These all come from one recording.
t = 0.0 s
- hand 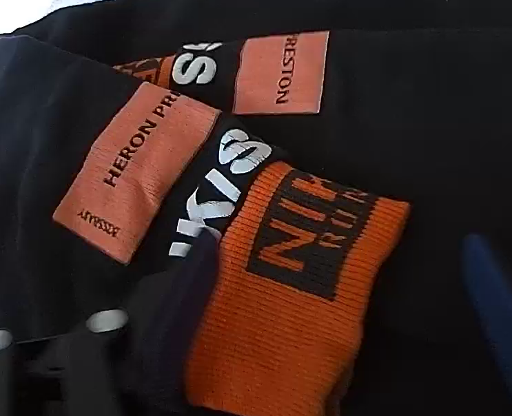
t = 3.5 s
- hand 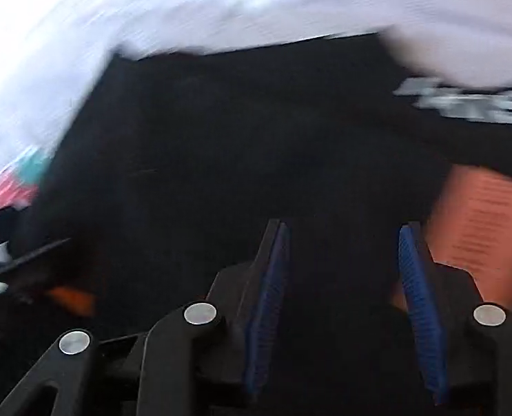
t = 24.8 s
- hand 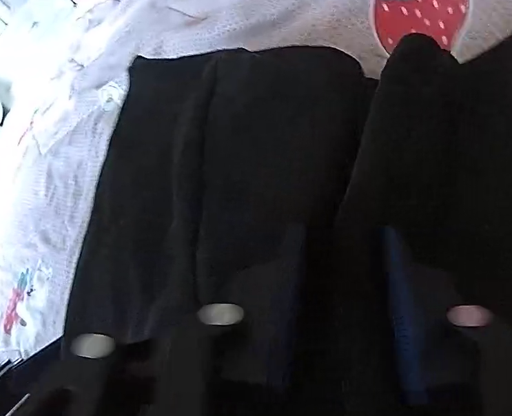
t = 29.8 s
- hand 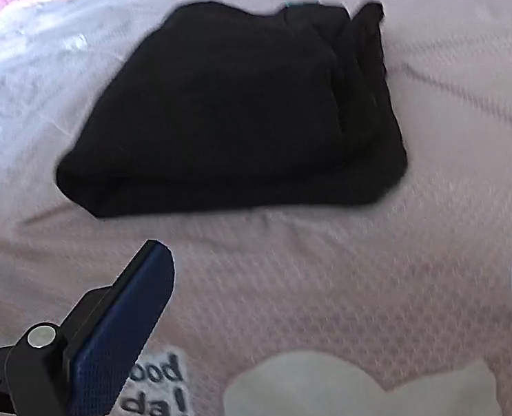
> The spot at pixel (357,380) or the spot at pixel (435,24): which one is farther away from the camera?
spot at pixel (435,24)
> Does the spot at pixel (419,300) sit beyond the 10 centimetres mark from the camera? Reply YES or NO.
YES
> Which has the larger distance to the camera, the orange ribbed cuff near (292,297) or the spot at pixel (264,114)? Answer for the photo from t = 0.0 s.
spot at pixel (264,114)
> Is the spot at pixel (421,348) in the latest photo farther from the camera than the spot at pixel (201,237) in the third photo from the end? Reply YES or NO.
NO
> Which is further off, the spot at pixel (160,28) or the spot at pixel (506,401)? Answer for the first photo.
spot at pixel (160,28)
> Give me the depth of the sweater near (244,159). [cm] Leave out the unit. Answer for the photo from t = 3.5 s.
20.3
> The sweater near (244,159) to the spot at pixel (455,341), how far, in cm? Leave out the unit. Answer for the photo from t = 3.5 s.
14.6
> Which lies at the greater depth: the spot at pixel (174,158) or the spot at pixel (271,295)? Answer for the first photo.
spot at pixel (174,158)
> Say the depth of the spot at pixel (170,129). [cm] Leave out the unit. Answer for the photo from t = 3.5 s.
21.3
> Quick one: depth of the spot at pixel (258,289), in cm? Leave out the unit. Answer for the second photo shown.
9.2
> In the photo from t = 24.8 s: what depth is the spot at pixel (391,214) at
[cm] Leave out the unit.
11.9
